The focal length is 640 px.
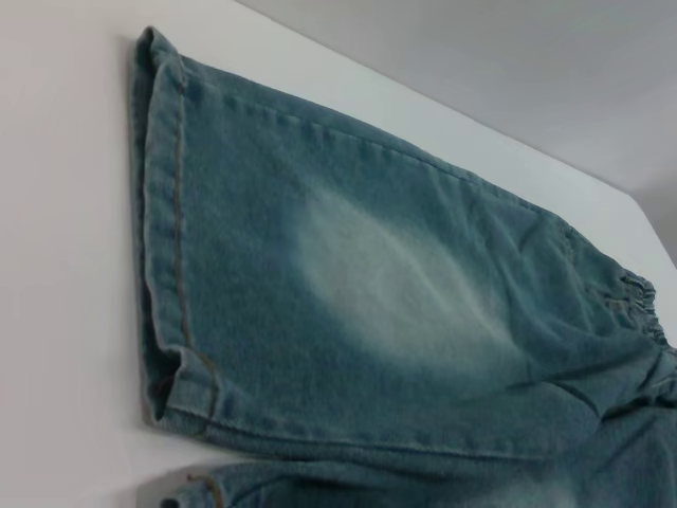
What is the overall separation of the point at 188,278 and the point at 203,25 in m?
0.167

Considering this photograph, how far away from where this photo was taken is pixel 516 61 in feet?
1.647

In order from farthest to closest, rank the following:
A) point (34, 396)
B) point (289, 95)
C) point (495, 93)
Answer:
point (495, 93) > point (289, 95) > point (34, 396)

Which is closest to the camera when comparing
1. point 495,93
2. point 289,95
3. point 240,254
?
point 240,254

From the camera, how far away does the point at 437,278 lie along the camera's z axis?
0.367 metres

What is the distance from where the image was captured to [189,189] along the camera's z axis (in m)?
0.265

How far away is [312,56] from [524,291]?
0.208 metres

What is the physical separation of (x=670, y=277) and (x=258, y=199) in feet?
1.969

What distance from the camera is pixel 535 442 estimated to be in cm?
28.2

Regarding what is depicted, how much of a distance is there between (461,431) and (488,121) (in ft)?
1.195

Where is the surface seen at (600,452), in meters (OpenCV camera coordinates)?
(0.156, 0.114, 0.379)

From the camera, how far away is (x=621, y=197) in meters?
0.759

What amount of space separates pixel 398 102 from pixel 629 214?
0.411 m

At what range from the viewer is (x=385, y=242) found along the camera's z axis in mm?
348

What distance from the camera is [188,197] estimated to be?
26.2 centimetres

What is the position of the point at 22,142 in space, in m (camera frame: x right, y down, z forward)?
(-0.107, -0.040, 0.227)

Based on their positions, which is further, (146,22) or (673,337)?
(673,337)

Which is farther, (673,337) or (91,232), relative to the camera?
(673,337)

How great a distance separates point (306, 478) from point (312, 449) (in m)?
0.010

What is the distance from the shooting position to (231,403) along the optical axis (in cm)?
21.7

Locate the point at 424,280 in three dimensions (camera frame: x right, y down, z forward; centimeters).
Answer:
(5.2, 1.4, 35.6)

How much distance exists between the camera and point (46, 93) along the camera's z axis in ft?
0.805
